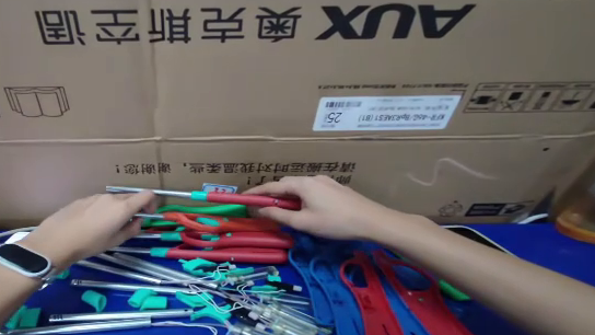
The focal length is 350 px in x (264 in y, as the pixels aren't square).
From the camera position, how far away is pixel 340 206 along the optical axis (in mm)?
339

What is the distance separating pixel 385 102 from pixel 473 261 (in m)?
0.22

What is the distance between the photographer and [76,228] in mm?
262

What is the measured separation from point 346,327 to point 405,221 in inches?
5.22

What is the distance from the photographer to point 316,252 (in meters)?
0.42

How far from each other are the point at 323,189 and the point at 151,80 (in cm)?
21.9

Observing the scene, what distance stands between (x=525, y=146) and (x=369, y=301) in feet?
1.04

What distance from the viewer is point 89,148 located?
351 mm

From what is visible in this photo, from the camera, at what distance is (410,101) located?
0.42 m

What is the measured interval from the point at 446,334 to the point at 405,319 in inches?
1.22

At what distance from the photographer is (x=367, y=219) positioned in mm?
327

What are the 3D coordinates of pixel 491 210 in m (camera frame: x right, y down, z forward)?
(0.250, 0.080, 0.580)

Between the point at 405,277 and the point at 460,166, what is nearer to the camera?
the point at 405,277

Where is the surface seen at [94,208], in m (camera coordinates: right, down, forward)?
(-0.186, 0.050, 0.288)

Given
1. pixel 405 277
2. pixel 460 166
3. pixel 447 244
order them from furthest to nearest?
pixel 460 166, pixel 405 277, pixel 447 244

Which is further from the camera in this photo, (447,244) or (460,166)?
(460,166)

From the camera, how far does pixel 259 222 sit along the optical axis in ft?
1.46

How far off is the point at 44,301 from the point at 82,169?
0.634 ft

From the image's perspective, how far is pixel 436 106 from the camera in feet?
1.43

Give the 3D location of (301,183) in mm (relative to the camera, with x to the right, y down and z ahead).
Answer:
(1, 21, 357)

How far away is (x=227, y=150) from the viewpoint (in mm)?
403

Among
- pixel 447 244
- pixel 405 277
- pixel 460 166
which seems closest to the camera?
pixel 447 244

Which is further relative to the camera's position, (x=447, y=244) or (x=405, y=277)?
(x=405, y=277)
